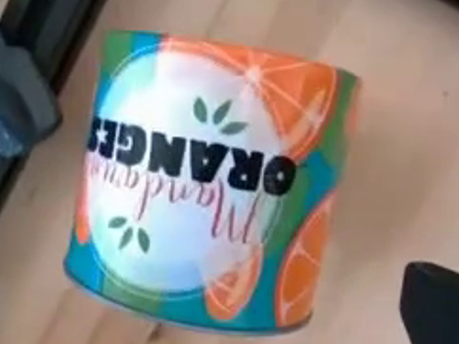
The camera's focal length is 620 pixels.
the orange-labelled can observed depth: 12.9 centimetres
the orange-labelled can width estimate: 5.7 centimetres
